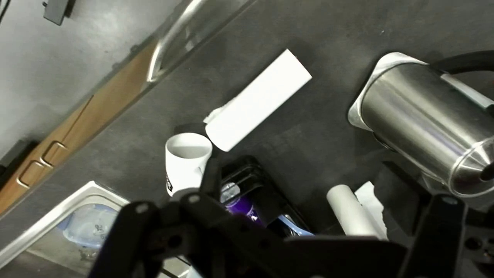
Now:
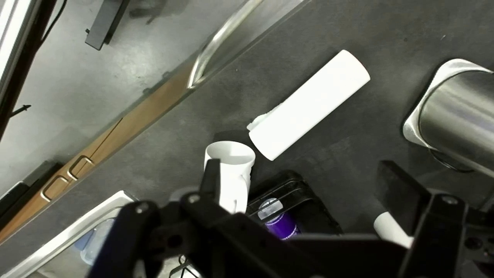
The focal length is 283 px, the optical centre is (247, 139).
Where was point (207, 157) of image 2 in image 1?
[167, 151]
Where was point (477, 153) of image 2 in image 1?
[401, 142]
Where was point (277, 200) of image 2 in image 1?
[235, 185]
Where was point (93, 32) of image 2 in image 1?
[51, 6]
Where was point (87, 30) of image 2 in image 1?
[44, 3]
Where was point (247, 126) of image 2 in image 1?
[204, 120]
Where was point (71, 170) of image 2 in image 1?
[43, 156]
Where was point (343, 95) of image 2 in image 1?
[288, 92]
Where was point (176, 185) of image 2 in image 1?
[143, 173]
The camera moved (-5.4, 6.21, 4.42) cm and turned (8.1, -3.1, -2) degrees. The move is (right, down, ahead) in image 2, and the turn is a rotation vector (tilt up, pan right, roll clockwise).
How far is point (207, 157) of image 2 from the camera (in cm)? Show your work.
Same point in image 1: (167, 151)
Lens distortion: small
Corrected for the turn = (167, 151) rotated by (-8.1, 3.1, 2) degrees = (181, 189)
Disparity in y = 189 - 157 = 32 px
Pixels from centre = 189 - 139 = 50 px
Depth = (focal length * move down - pixels from centre * move ahead) / disparity = (283 * 6.21 - 50 * 4.42) / 32 = (1757.43 - 221) / 32 = 1536.43 / 32 = 48.0 cm
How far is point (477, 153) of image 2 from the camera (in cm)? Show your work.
Same point in image 1: (401, 142)
Lens distortion: small
Corrected for the turn = (401, 142) rotated by (-8.1, 3.1, 2) degrees = (423, 189)
Disparity in x = 423 - 477 = -54 px
Pixels from centre = 423 - 247 = 176 px
Depth = (focal length * move right - pixels from centre * move ahead) / disparity = (283 * (-5.4) - 176 * 4.42) / (-54) = (-1528.2 - 777.92) / (-54) = -2306.12 / (-54) = 42.7 cm
